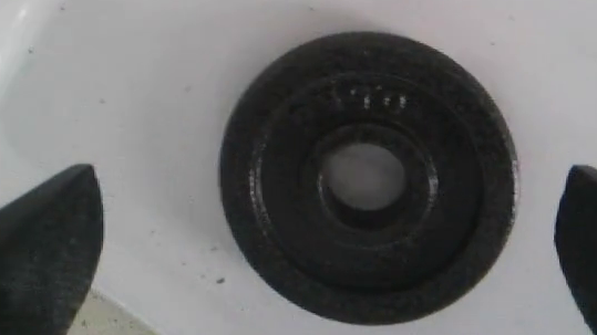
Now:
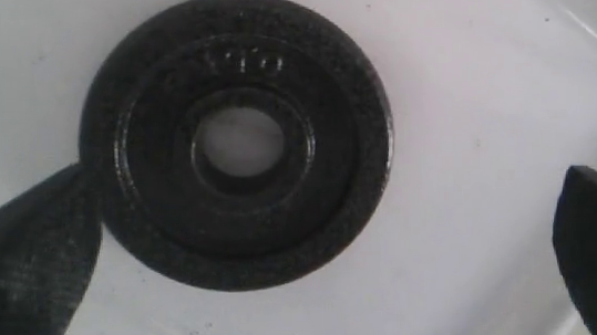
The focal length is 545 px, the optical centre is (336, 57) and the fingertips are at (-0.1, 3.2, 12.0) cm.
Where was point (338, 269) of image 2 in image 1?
[461, 312]
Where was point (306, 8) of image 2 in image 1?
[429, 47]
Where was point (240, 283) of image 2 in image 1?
[363, 317]
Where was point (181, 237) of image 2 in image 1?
[307, 266]
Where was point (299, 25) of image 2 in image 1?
[422, 65]
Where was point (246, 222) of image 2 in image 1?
[369, 257]
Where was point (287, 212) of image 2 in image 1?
[409, 250]
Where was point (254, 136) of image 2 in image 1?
[377, 171]
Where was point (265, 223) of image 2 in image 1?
[387, 259]
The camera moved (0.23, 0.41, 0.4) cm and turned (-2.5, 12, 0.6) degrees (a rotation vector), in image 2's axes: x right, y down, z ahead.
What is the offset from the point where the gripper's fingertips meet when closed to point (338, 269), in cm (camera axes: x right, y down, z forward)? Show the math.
Match in image 1: (461, 312)
Lens distortion: small
With the camera's turn undone = (461, 312) rotated by (2.5, -12, -0.6) degrees = (346, 277)
Shift in x = 346 − 338 = 8 px, too small to triangulate
Estimated depth ≈ 18.9 cm
Right of the camera = (x − centre x) × depth ÷ focal length = (338 − 336) × 18.9 ÷ 545 = 0.1 cm
Down from the camera = (y − centre y) × depth ÷ focal length = (269 − 57) × 18.9 ÷ 545 = 7.4 cm
From the fingertips = (right, down, depth) − fingertips = (0.1, 7.4, 18.9) − (-0.1, 3.2, 12.0) = (0.2, 4.2, 6.9) cm
Between the fingers? no
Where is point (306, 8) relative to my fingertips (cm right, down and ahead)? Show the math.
Match in image 1: (429, 47)
Lens distortion: small
With the camera's turn undone = (429, 47) rotated by (2.5, -12, -0.6) degrees = (314, 23)
Shift in y = 23 − 8 = 15 px
Pixels from centre = 23 − 57 = -34 px
Depth = (focal length × move down − pixels from centre × move ahead) ÷ shift = (545 × 0.41 − (-34) × 0.4) ÷ 15 = (223.45 − (-13.6)) ÷ 15 = 237.05 ÷ 15 = 15.8 cm
Right of the camera = (x − centre x) × depth ÷ focal length = (306 − 336) × 15.8 ÷ 545 = -0.9 cm
Down from the camera = (y − centre y) × depth ÷ focal length = (8 − 57) × 15.8 ÷ 545 = -1.4 cm
From the fingertips = (right, down, depth) − fingertips = (-0.9, -1.4, 15.8) − (-0.1, 3.2, 12.0) = (-0.8, -4.6, 3.8) cm
Between the fingers? no
